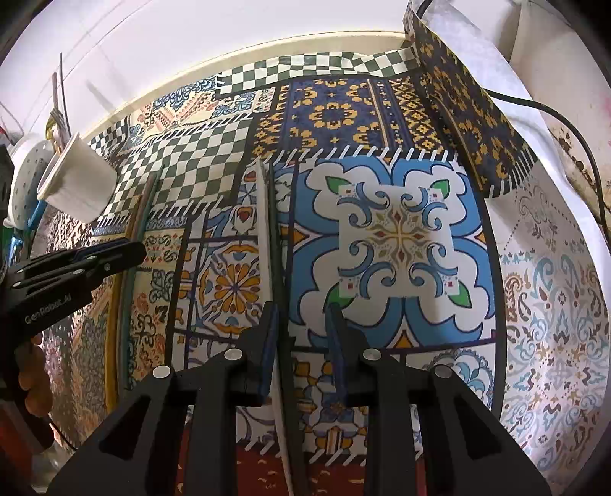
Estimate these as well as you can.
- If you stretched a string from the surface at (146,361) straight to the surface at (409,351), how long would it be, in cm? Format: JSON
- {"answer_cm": 18.1}
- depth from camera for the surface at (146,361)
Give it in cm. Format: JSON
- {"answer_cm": 13.8}
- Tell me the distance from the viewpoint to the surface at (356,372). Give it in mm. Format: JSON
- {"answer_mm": 72}
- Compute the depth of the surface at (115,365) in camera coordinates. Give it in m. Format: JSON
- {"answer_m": 0.139}
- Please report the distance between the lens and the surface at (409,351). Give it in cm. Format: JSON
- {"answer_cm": 11.0}
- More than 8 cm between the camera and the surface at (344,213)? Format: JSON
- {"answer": true}
